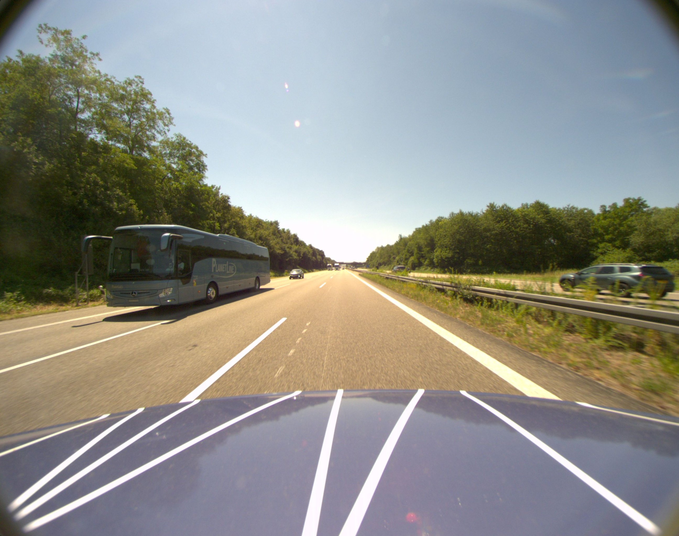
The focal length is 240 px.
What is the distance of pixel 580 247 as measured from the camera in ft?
183

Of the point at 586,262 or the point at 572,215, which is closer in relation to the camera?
the point at 586,262

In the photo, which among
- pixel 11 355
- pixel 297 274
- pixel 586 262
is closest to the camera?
pixel 11 355

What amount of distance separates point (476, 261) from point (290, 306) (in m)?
58.8

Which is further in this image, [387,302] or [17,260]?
[17,260]

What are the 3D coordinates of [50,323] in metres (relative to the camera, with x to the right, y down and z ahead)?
(-10.56, 1.92, 8.69)

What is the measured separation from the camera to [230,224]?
38237 millimetres

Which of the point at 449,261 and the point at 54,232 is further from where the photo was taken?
the point at 449,261

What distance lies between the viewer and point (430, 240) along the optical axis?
74.6 m

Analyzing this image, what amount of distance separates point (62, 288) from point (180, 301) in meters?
11.0

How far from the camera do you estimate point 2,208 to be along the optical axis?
498 inches

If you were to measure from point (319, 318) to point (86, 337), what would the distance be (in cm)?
644

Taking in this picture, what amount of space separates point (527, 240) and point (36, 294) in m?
74.8

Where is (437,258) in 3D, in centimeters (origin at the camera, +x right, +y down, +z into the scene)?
(2685, -347, 6638)

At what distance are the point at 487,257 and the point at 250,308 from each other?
6884 centimetres

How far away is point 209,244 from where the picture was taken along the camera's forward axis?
1122 cm

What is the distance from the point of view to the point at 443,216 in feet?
242

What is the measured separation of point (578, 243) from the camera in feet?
182

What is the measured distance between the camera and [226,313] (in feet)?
30.9

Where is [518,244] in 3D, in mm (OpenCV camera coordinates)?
(42627, -6294, 57095)

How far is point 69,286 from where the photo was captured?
14.4 meters

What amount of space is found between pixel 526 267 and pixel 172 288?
7002 centimetres

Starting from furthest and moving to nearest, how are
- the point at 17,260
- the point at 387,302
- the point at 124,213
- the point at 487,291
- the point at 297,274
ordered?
1. the point at 297,274
2. the point at 124,213
3. the point at 17,260
4. the point at 387,302
5. the point at 487,291
